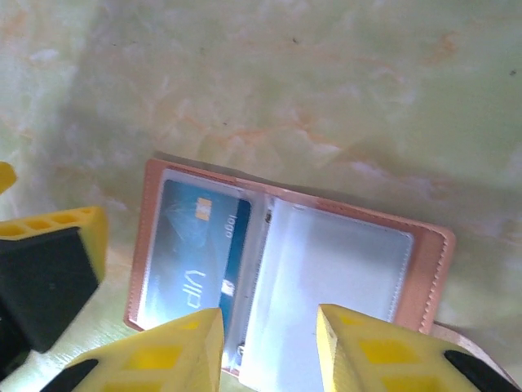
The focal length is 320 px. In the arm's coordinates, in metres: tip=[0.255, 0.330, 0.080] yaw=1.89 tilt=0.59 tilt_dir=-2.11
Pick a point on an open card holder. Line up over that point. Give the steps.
Open card holder: at (334, 269)
Spot straight below the gripper: (321, 273)
Error right in the image ≈ 0.006 m
Error up in the image ≈ 0.002 m
Image right, in the arm's axes = (cos(yaw), sin(yaw)) = (cos(1.89), sin(1.89)) = (-0.314, 0.949)
Image up, in the arm's axes = (-sin(yaw), cos(yaw)) = (-0.949, -0.314)
Move = error right * image right + error up * image up = 0.006 * (-0.314, 0.949) + 0.002 * (-0.949, -0.314) = (-0.004, 0.005) m
New position = tip + move = (0.255, 0.330) + (-0.004, 0.005) = (0.251, 0.335) m
Distance to move = sqrt((-0.004)^2 + 0.005^2) = 0.006 m
Lined up already (within 0.02 m)? 0.006 < 0.02, so yes
